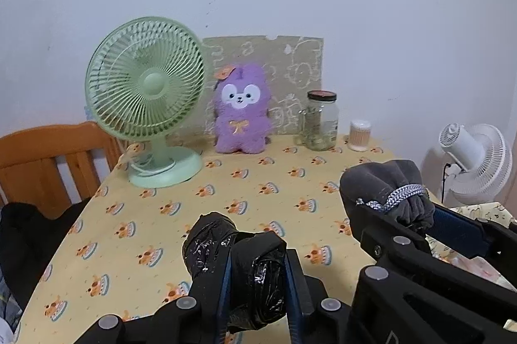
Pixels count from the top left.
Imagine someone sliding the purple plush bunny over to the green desk fan. Right or left, in the image?
Answer:
left
Does the green desk fan lie closer to the camera than the purple plush bunny, or farther from it?
Answer:
closer
The black lid stays where it is. Does the green desk fan need to be moved left or right to reach it?
Answer:
right
Suppose the black lid doesn't move. Would the green desk fan have to travel farther from the camera or closer to the camera to reach it?
Answer:
farther
With fingers that open to 5.6 centimetres, is the purple plush bunny too wide for the gripper to close around it?
Answer:
yes
